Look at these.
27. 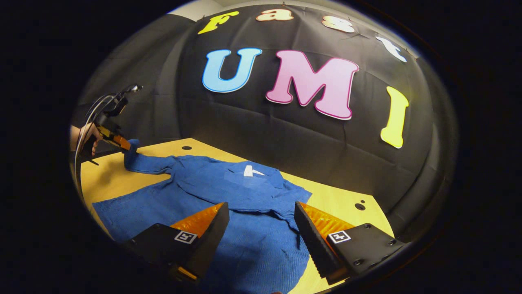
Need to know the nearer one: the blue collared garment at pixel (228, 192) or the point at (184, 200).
the point at (184, 200)

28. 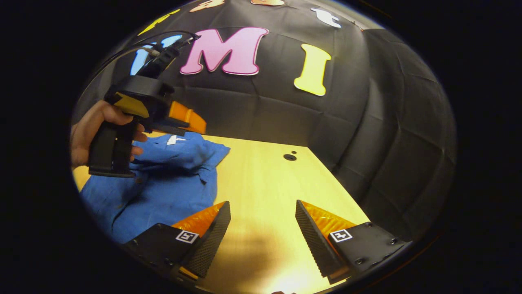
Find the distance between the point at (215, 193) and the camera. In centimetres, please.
24.7 centimetres

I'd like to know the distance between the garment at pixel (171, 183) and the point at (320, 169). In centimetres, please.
46.0 centimetres

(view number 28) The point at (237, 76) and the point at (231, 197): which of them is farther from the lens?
the point at (237, 76)

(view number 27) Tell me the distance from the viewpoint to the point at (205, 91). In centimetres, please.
58.5 centimetres

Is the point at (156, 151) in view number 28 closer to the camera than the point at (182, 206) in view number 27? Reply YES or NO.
NO

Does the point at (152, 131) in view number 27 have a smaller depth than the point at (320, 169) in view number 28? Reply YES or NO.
NO

